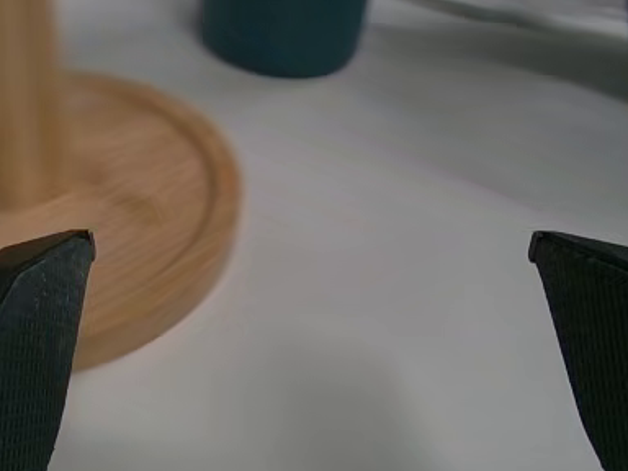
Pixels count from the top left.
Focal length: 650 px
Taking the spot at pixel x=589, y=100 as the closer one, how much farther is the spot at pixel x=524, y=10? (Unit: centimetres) 6.9 centimetres.
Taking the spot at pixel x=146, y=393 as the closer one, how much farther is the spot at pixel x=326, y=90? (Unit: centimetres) 12.0 centimetres.
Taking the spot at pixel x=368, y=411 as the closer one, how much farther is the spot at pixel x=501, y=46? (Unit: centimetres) 17.9 centimetres.
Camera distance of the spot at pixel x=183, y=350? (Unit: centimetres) 16.6 centimetres.
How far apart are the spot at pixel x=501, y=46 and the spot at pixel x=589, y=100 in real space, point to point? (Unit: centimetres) 5.5 centimetres.
